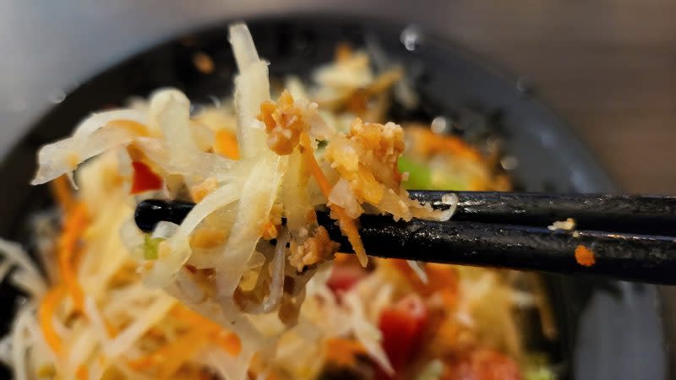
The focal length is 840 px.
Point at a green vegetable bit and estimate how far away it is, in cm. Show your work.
Pixel: (426, 176)
Endpoints: (397, 165), (465, 189)
Size in pixels = sqrt((465 - 397)^2 + (189 - 165)^2) = 72 px
True size: about 1.7 cm
Distance = focal length * true size / size in pixels = 840 * 1.7 / 72 = 19.8 cm
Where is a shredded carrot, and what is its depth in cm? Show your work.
Pixel: (335, 209)
Endpoints: (301, 134), (365, 266)
Size in pixels = sqrt((365 - 301)^2 + (266 - 134)^2) = 147 px
True size: about 2.0 cm
Distance = focal length * true size / size in pixels = 840 * 2.0 / 147 = 11.4 cm
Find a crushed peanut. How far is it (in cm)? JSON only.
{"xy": [282, 123], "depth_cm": 11.4}
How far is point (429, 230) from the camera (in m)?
0.118
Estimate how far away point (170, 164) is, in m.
0.123
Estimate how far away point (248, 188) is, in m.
0.118
